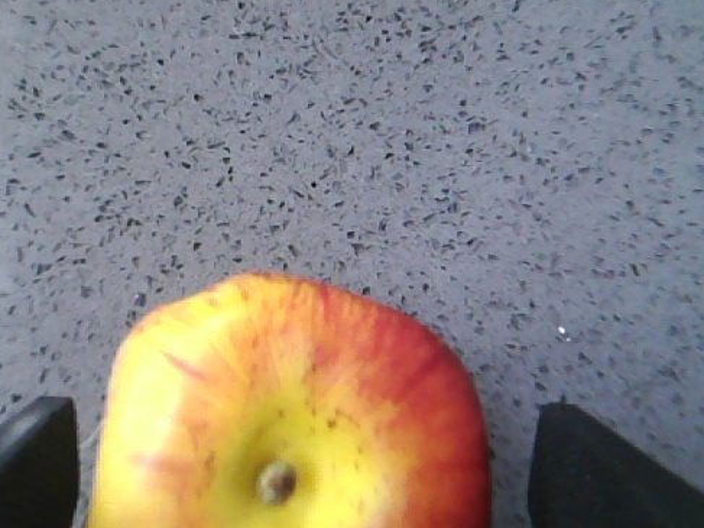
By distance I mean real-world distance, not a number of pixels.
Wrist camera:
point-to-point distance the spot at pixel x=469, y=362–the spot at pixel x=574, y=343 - 2.8 cm
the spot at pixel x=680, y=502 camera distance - 8.8 cm
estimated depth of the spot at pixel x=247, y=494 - 10.7 cm
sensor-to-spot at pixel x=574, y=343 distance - 18.7 cm
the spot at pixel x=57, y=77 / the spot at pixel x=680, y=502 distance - 16.2 cm
